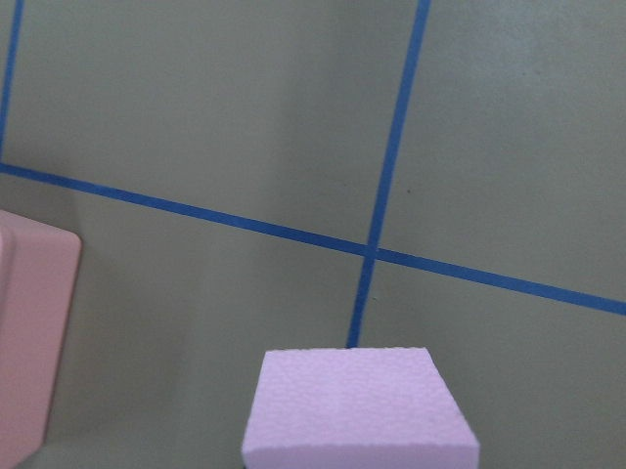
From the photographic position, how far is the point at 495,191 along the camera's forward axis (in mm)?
367

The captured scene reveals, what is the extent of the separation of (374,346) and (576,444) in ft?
0.571

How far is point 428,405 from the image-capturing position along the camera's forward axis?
0.119 meters

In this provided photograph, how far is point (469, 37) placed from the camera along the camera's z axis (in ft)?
1.212

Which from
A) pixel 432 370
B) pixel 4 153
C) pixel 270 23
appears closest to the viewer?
pixel 432 370

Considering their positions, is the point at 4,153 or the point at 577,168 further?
the point at 4,153

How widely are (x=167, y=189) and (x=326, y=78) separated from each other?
17.8 cm

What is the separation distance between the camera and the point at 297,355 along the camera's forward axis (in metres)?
0.149

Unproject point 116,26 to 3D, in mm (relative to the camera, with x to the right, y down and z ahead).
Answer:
(-189, -199, 434)

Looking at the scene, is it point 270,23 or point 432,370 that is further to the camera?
point 270,23

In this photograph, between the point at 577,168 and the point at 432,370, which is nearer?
the point at 432,370

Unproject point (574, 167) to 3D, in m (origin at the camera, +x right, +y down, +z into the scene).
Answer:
(0.206, -0.051, 0.355)

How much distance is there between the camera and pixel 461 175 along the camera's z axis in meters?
0.372

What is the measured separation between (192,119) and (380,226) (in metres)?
0.199

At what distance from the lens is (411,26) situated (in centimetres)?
37.9

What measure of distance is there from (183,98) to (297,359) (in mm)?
342

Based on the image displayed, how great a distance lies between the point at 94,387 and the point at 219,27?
1.195 feet

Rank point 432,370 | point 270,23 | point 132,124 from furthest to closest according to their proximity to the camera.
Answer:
point 132,124 > point 270,23 > point 432,370

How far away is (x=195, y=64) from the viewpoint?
41.8cm

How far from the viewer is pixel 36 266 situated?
0.387 m

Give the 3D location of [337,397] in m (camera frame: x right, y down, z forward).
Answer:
(0.007, 0.046, 0.126)

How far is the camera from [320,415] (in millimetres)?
119

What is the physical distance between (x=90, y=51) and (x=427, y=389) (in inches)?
18.07
